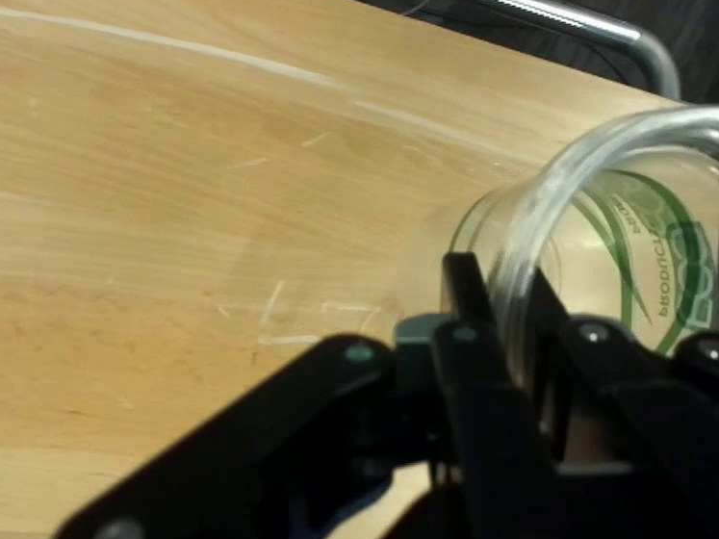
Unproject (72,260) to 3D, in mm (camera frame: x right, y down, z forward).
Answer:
(-154, -5, 386)

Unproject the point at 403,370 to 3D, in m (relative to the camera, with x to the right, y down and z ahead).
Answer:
(0.008, 0.017, 0.122)

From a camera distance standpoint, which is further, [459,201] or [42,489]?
[459,201]

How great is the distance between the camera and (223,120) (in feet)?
1.369

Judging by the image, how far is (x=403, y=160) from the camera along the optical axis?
17.73 inches

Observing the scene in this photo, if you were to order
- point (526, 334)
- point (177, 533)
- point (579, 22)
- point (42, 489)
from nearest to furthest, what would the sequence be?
1. point (177, 533)
2. point (526, 334)
3. point (42, 489)
4. point (579, 22)

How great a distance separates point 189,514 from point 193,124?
0.356 metres

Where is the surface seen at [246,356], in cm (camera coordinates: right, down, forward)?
(-6.5, 5.0, 41.0)

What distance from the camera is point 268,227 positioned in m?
0.420

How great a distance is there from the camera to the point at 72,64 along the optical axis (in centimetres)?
39.5

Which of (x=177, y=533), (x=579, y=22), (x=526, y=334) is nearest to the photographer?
(x=177, y=533)

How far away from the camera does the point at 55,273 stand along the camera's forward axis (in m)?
0.383

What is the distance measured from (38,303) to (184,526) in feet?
1.092

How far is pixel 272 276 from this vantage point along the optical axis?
1.371 feet

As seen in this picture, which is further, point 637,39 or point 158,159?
point 637,39

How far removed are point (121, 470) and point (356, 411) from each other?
31.4 centimetres

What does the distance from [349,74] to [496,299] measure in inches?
12.64

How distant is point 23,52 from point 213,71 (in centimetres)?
9.9

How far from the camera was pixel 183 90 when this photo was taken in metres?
0.412

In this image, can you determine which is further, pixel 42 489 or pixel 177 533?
pixel 42 489

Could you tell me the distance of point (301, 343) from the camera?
420 mm

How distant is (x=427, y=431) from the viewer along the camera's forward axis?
0.396 feet

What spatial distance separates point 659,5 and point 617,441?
1.829m
